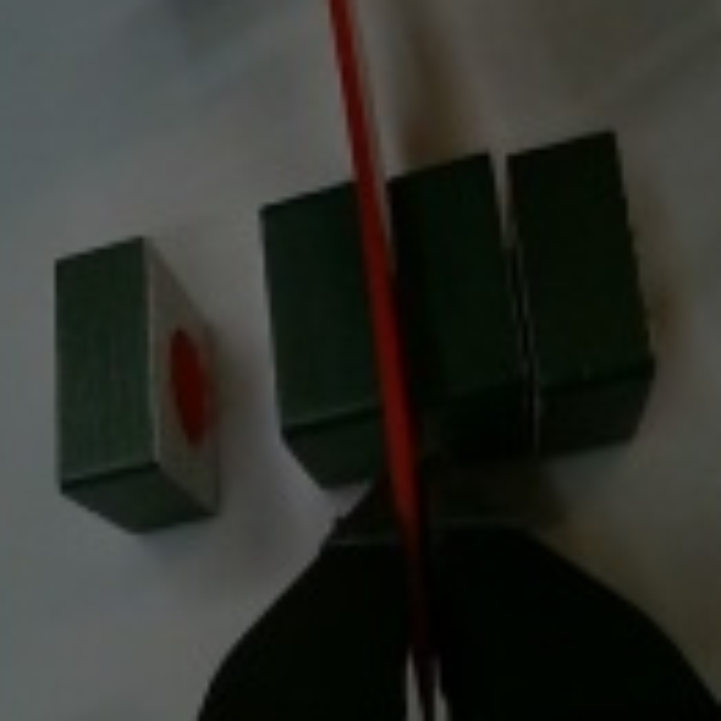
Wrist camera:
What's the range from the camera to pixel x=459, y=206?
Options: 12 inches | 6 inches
6 inches
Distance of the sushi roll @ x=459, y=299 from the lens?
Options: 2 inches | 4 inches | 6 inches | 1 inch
6 inches
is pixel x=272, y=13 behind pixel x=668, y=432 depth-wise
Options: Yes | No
Yes
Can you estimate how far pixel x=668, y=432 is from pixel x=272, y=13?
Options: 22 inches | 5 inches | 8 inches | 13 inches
5 inches
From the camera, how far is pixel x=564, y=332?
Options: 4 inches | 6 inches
6 inches
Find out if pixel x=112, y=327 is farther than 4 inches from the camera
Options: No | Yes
Yes
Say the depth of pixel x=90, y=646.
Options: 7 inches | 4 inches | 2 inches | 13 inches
7 inches
